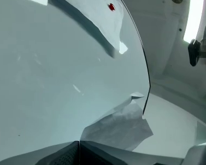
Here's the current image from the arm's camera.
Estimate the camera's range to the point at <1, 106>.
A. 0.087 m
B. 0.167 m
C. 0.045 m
C. 0.045 m
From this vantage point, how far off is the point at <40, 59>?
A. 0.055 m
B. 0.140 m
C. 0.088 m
C. 0.088 m
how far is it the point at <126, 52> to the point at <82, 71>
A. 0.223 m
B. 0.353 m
A. 0.223 m
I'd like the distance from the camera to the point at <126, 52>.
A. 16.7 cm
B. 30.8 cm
B. 30.8 cm
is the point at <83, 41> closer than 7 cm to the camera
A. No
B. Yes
A. No
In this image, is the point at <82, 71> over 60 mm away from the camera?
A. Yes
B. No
A. Yes
